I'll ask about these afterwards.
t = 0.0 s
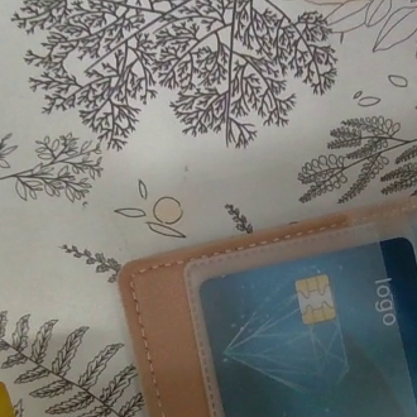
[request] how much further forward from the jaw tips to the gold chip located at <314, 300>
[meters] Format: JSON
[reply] {"value_m": 0.034}
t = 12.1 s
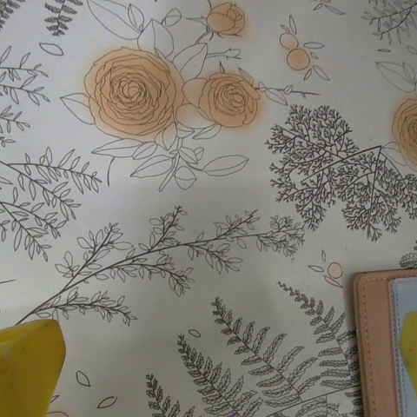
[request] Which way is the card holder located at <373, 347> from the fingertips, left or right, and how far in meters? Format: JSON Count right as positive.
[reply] {"right_m": 0.063}
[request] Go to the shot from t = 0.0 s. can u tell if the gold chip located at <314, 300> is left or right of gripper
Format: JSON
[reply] {"value": "right"}
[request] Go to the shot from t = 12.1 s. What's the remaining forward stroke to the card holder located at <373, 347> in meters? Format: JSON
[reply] {"value_m": 0.036}
